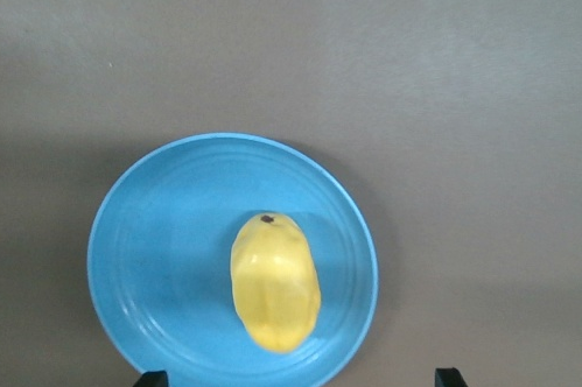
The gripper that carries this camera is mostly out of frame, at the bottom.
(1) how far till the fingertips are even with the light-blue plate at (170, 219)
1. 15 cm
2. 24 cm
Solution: 1. 15 cm
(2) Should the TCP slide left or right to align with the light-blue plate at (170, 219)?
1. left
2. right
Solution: 1. left
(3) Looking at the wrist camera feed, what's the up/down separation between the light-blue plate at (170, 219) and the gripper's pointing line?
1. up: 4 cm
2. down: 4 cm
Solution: 1. up: 4 cm
